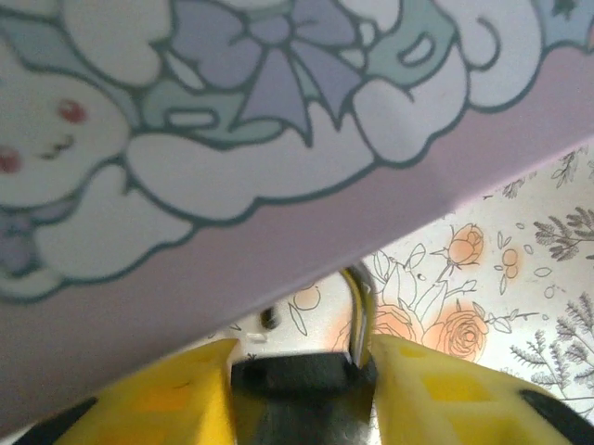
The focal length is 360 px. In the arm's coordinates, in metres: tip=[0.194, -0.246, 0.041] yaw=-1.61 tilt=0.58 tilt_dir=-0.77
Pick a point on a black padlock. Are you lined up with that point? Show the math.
Black padlock: at (297, 375)
Where the gripper would land: (307, 355)
Gap right in the picture ~ -0.006 m
Gap up in the picture ~ -0.001 m
Picture right, in the arm's axes = (cos(yaw), sin(yaw)) = (cos(-1.61), sin(-1.61)) = (-0.039, -0.999)
Picture up, in the arm's axes = (-sin(yaw), cos(yaw)) = (0.999, -0.039)
Move = gap right * picture right + gap up * picture up = -0.006 * (-0.039, -0.999) + (-0.001) * (0.999, -0.039) = (-0.001, 0.006) m
Goal = tip + move = (0.194, -0.246) + (-0.001, 0.006) = (0.193, -0.240) m
Distance to move = sqrt((-0.001)**2 + 0.006**2) = 0.006 m
Lined up (within 0.02 m)? 0.006 < 0.02, so yes
